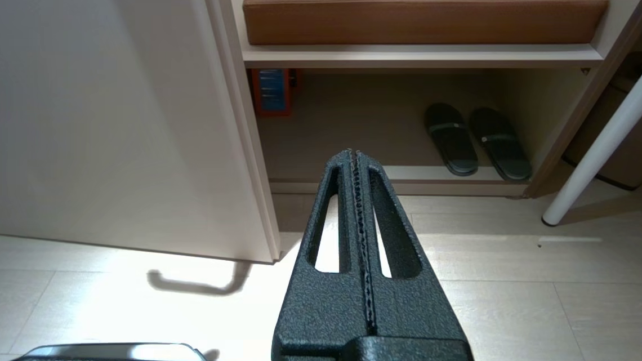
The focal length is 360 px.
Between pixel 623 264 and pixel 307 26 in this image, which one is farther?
pixel 623 264

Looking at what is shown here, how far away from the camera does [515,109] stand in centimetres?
101.9

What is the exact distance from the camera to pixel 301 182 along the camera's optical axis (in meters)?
1.009

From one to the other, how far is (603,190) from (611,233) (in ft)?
0.478

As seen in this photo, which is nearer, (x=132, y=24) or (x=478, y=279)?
(x=132, y=24)

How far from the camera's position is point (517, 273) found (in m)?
0.861

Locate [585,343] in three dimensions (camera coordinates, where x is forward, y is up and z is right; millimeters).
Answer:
(758, -342, 553)

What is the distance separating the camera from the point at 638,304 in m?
0.802

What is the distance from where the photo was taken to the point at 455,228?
0.948 m

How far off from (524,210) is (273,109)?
30.86 inches

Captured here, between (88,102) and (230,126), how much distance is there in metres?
0.230

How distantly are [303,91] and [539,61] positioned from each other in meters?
0.718

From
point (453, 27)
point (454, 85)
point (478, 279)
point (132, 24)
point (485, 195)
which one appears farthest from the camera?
point (454, 85)

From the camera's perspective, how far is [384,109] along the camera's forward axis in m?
1.162

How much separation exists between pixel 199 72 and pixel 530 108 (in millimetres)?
832

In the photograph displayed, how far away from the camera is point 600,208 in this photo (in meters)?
0.964

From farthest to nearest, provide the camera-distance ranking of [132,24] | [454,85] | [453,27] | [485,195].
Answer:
1. [454,85]
2. [485,195]
3. [453,27]
4. [132,24]

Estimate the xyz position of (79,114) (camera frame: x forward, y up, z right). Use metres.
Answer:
(0.594, 0.109, -0.401)

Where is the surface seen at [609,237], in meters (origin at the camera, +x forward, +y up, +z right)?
(0.910, -0.144, 0.722)

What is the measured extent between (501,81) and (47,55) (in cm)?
111.2

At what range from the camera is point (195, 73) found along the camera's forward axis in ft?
1.664

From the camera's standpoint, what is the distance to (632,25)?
63.3 centimetres

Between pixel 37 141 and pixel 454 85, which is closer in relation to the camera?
pixel 37 141
